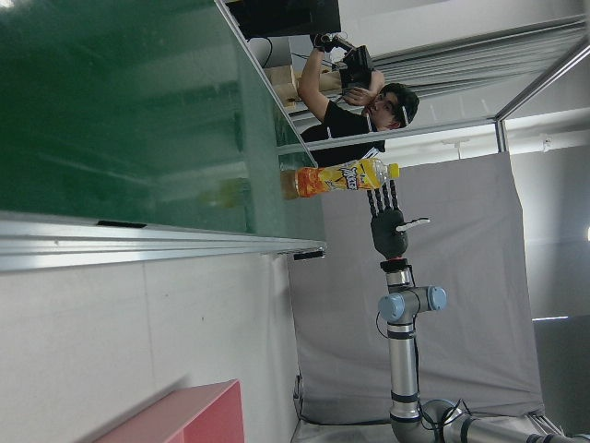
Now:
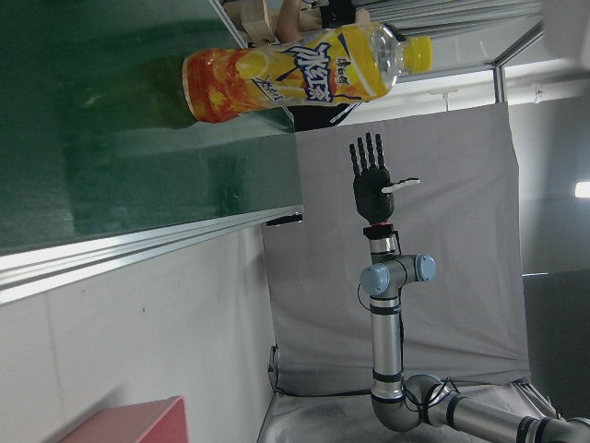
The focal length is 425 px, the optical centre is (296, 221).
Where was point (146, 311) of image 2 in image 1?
[204, 320]
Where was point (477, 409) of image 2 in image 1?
[489, 429]
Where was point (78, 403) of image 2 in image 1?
[162, 380]
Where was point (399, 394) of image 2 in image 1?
[416, 414]
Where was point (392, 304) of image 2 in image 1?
[407, 329]
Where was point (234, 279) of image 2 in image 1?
[266, 306]
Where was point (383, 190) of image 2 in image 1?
[397, 228]
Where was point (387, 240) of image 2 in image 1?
[402, 273]
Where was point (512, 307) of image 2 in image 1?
[522, 340]
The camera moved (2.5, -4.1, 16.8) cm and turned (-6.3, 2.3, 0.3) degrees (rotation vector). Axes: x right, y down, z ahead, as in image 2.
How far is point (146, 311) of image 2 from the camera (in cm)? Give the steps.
Same point in image 1: (204, 320)
Lens distortion: small
Corrected for the turn = (204, 320) rotated by (6.3, -2.3, -0.3) degrees = (188, 273)
Parallax in x = 188 - 146 = 42 px
Pixels from centre = 188 - 296 = -108 px
Depth = (focal length * move right - pixels from centre * move ahead) / parallax = (425 * 2.5 - (-108) * 16.8) / 42 = (1062.5 - (-1814.4)) / 42 = 2876.9 / 42 = 68.5 cm
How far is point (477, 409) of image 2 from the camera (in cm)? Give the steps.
Same point in image 1: (489, 429)
Lens distortion: small
Corrected for the turn = (489, 429) rotated by (6.3, -2.3, -0.3) degrees = (462, 370)
Parallax in y = 370 - 409 = -39 px
Pixels from centre = 370 - 221 = 149 px
Depth = (focal length * move down - pixels from centre * move ahead) / parallax = (425 * (-4.1) - 149 * 16.8) / (-39) = (-1742.5 - 2503.2) / (-39) = -4245.7 / (-39) = 108.9 cm
